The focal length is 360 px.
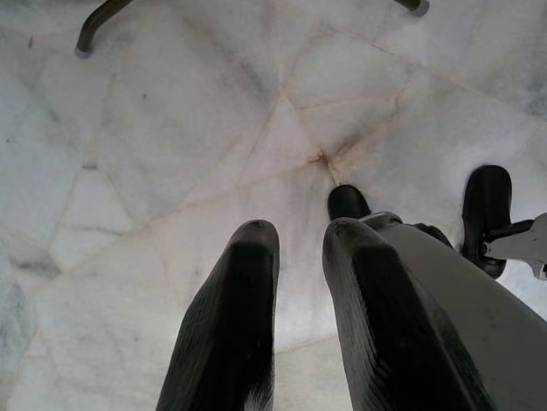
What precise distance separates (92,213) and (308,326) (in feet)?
1.638

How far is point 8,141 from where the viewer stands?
2.492ft

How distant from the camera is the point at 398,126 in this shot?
0.641 metres

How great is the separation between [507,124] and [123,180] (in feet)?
2.395

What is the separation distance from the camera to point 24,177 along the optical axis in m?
0.759

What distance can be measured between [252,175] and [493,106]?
1.467ft

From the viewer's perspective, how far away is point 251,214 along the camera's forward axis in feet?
2.252

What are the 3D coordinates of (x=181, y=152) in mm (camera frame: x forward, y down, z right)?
(700, -104, -181)

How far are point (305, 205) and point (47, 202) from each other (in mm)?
548

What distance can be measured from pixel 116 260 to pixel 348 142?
0.526 meters

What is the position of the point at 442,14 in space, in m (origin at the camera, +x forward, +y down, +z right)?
(0.623, -0.338, 0.300)

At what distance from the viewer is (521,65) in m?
0.612

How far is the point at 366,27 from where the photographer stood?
639 millimetres

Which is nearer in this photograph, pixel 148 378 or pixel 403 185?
pixel 403 185

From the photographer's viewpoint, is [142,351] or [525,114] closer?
[525,114]

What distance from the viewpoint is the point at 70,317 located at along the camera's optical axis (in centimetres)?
76.8

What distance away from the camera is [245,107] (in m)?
0.676

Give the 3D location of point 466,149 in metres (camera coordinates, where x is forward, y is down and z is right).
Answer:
(0.628, -0.099, 0.345)

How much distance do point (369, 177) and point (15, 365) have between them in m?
0.875

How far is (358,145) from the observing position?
2.138 feet

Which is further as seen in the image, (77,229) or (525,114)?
(77,229)
